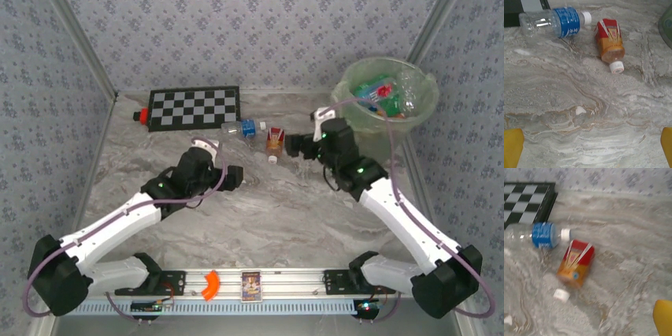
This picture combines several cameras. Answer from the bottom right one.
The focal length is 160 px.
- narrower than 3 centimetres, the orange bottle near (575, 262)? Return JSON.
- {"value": false}
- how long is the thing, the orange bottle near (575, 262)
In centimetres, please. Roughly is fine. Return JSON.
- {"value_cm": 10}
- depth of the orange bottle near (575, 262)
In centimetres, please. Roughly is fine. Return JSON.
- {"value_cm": 33}
